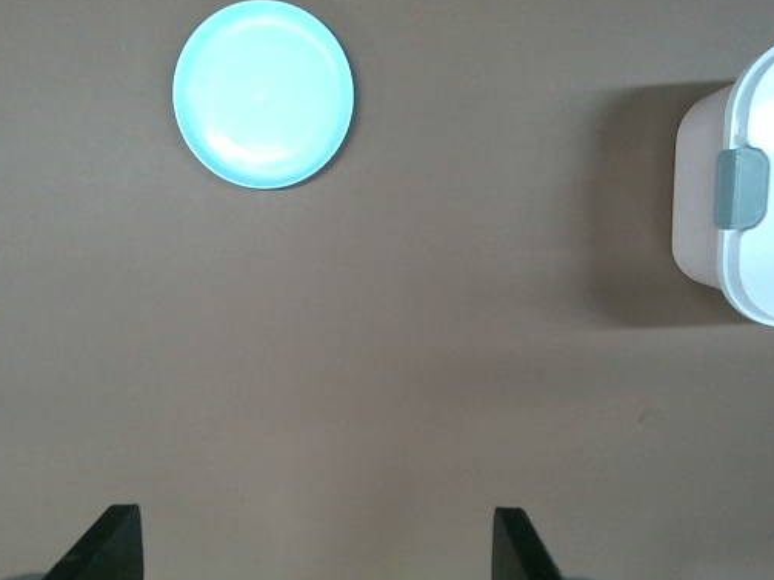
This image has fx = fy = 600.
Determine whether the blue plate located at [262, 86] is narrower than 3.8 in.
no

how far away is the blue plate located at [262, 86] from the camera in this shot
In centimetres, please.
62 cm

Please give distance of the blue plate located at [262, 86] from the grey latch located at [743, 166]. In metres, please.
0.45 m

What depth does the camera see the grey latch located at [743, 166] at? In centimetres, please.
48 cm

